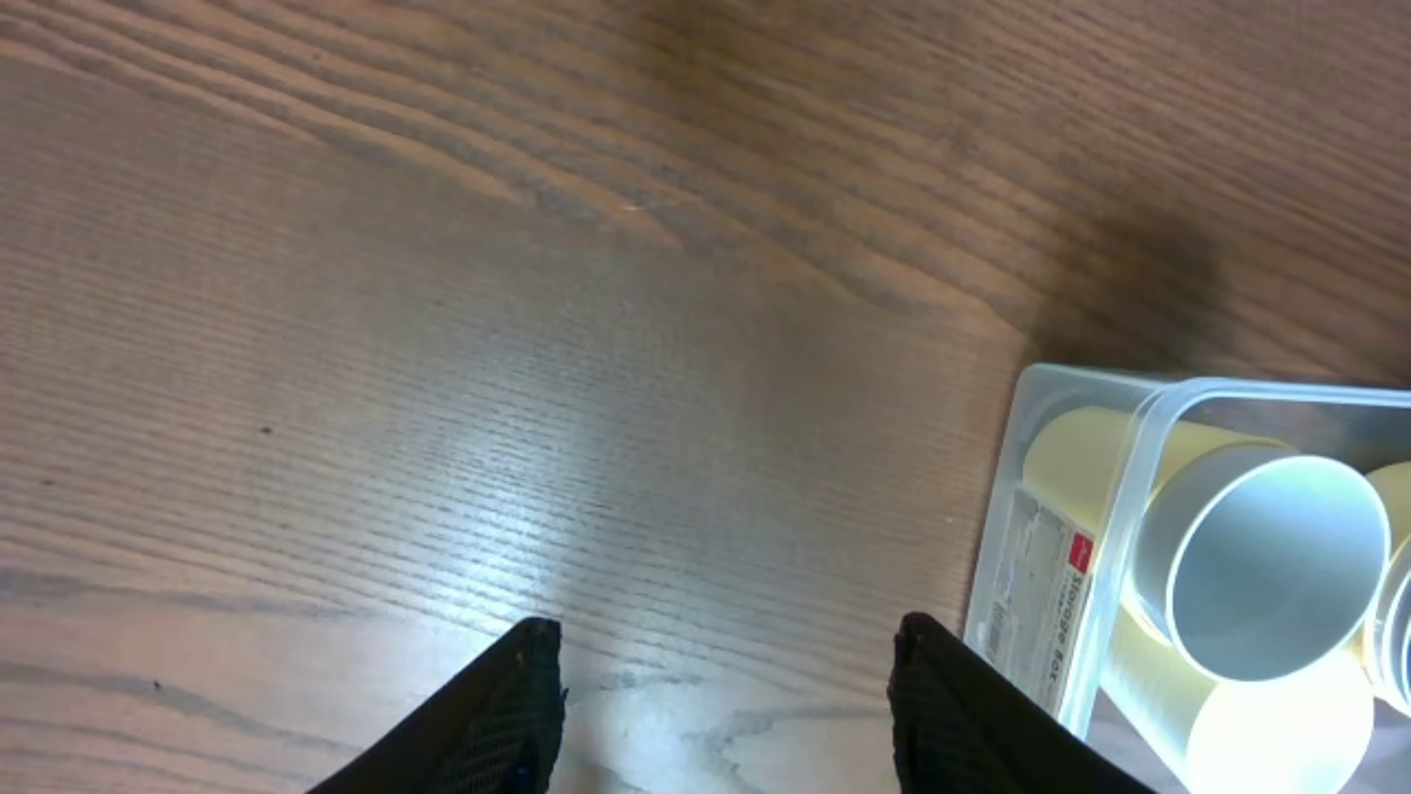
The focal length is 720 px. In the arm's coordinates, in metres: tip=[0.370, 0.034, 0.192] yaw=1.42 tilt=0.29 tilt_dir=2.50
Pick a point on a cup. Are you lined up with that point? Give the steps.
Cup: pixel (1266, 537)
Going straight down, the gripper lands at: (639, 383)
Gap right in the picture ≈ 0.206 m
Gap up in the picture ≈ -0.039 m
Picture right, in the arm's axes = (cos(yaw), sin(yaw)) = (cos(1.42), sin(1.42)) = (0.150, 0.989)
Picture up, in the arm's axes = (-sin(yaw), cos(yaw)) = (-0.989, 0.150)
Move = gap right · picture right + gap up · picture up = 0.206 · (0.150, 0.989) + (-0.039) · (-0.989, 0.150) = (0.069, 0.198) m
New position = tip + move = (0.370, 0.034) + (0.069, 0.198) = (0.439, 0.232) m
Length of the move = √(0.069² + 0.198²) = 0.210 m
Lined up (within 0.02 m)? 0.210 ≥ 0.02, so no
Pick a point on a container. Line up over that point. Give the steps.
Container: pixel (1054, 559)
Going straight down, the gripper lands at: (639, 383)
Gap right in the picture ≈ 0.145 m
Gap up in the picture ≈ -0.053 m
Picture right, in the arm's axes = (cos(yaw), sin(yaw)) = (cos(1.42), sin(1.42)) = (0.150, 0.989)
Picture up, in the arm's axes = (-sin(yaw), cos(yaw)) = (-0.989, 0.150)
Move = gap right · picture right + gap up · picture up = 0.145 · (0.150, 0.989) + (-0.053) · (-0.989, 0.150) = (0.074, 0.135) m
New position = tip + move = (0.370, 0.034) + (0.074, 0.135) = (0.444, 0.169) m
Length of the move = √(0.074² + 0.135²) = 0.154 m
Lined up already (within 0.02 m)? 0.154 ≥ 0.02, so no
